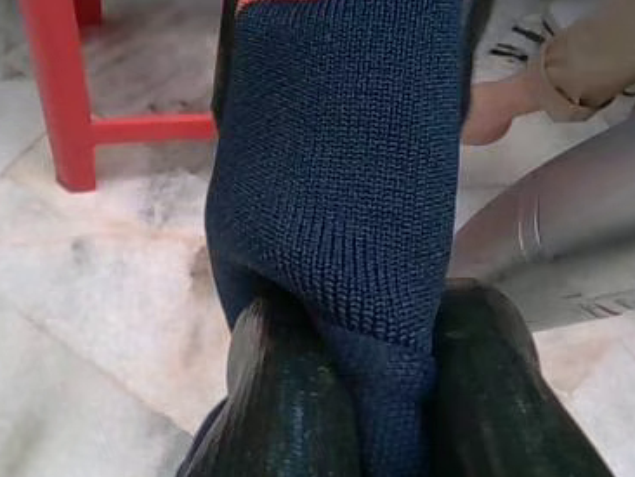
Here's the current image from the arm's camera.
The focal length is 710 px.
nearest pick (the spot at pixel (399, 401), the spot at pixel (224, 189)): the spot at pixel (399, 401)
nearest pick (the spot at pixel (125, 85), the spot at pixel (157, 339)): the spot at pixel (157, 339)
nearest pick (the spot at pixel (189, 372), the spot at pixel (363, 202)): the spot at pixel (363, 202)
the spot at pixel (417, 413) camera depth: 6.6 centimetres
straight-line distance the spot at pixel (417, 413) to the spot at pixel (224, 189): 3.8 centimetres
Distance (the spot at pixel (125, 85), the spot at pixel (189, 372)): 46.8 centimetres
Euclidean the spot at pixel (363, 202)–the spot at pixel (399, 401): 2.1 centimetres
